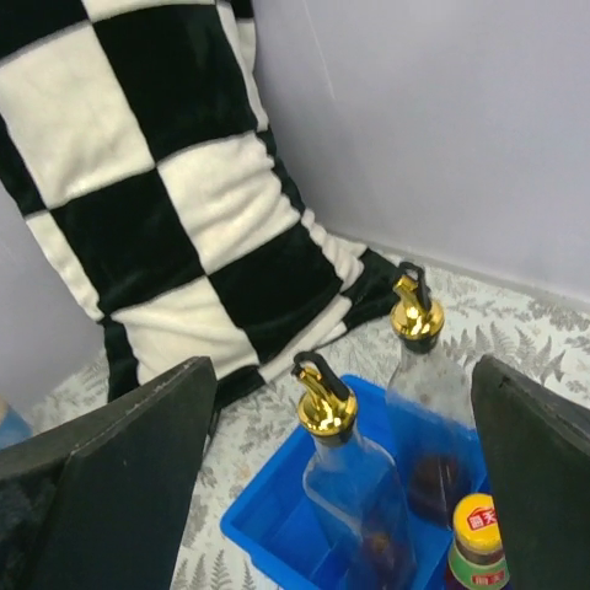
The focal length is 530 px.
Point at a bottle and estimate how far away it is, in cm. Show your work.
Location: (350, 479)
Opposite edges: (304, 488), (391, 456)
Span in pixels = √((391 - 304)² + (488 - 456)²) = 93 px
True span ≈ 6.4 cm
Depth = focal length × true span / span in pixels = 530 × 6.4 / 93 = 36.5 cm
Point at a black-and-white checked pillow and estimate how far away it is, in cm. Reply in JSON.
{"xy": [101, 92], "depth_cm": 54.8}
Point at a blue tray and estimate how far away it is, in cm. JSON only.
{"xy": [271, 525], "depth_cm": 51.6}
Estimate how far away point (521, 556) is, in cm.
10.9
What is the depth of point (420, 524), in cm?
51.3
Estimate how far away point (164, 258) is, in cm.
61.2
